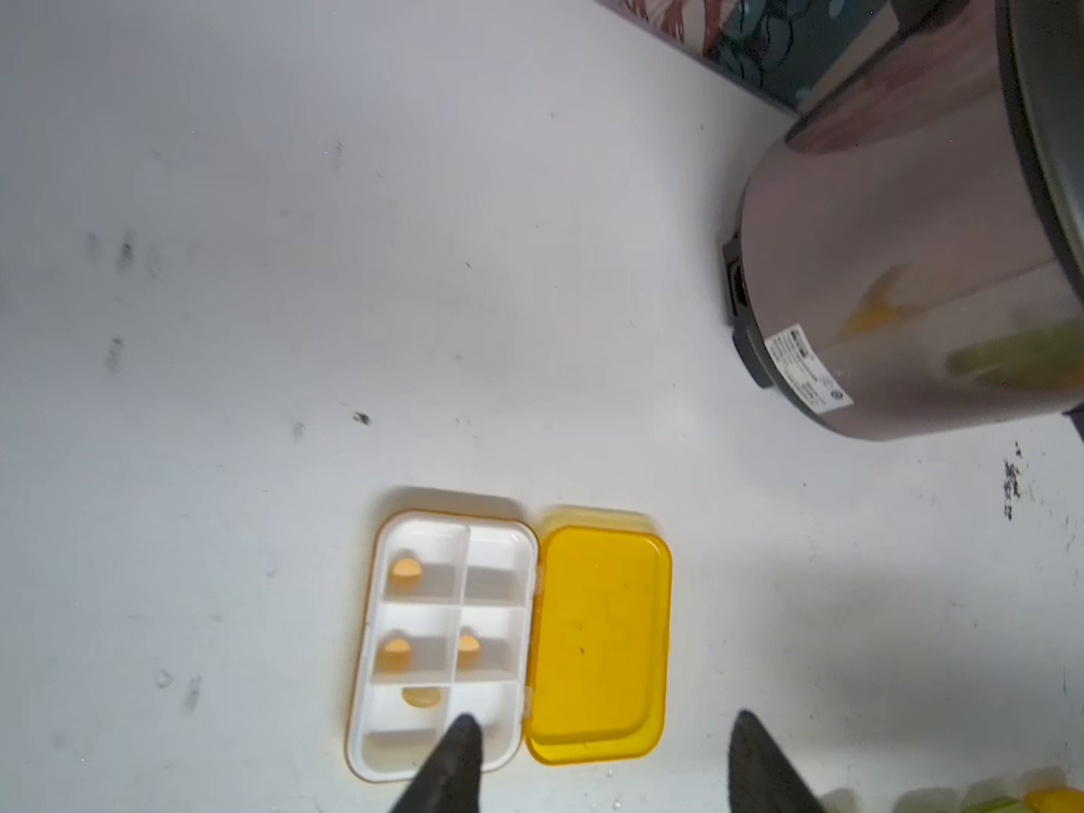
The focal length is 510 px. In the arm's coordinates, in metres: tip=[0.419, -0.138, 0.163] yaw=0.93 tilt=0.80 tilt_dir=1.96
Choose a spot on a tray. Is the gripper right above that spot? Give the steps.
Tray: at (445, 648)
Going straight down, the gripper lands at: (448, 634)
Offset right in the picture ≈ 0.000 m
Offset up in the picture ≈ -0.006 m
Picture right, in the arm's axes = (cos(yaw), sin(yaw)) = (cos(0.93), sin(0.93)) = (0.598, 0.802)
Picture up, in the arm's axes = (-sin(yaw), cos(yaw)) = (-0.802, 0.598)
Move = offset right × picture right + offset up × picture up = 0.000 × (0.598, 0.802) + (-0.006) × (-0.802, 0.598) = (0.005, -0.004) m
Goal = tip + move = (0.419, -0.138) + (0.005, -0.004) = (0.424, -0.142) m
Distance to move = √(0.005² + (-0.004)²) = 0.006 m
Lined up (within 0.02 m)? 0.006 < 0.02, so yes
